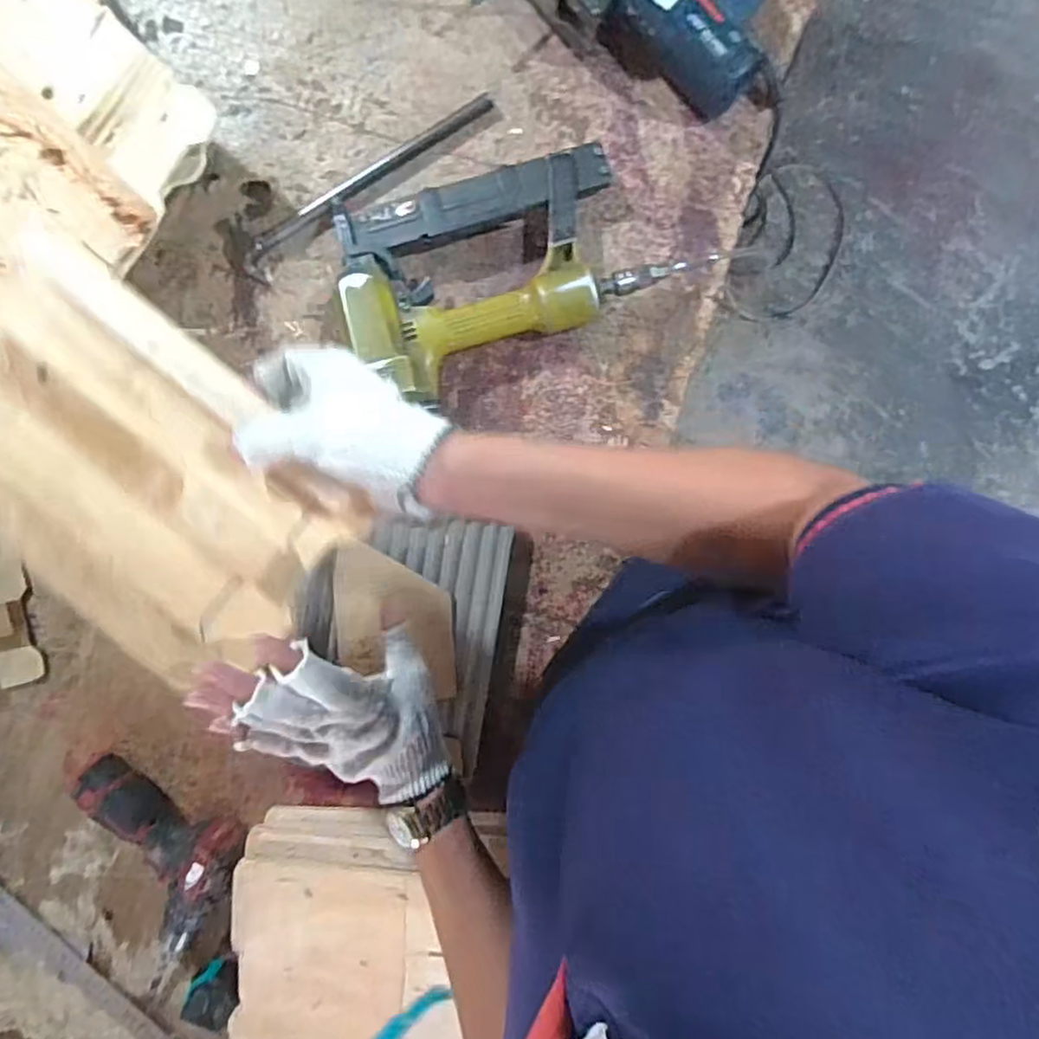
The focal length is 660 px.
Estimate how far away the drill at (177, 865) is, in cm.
70.9
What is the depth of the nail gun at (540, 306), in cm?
64.8
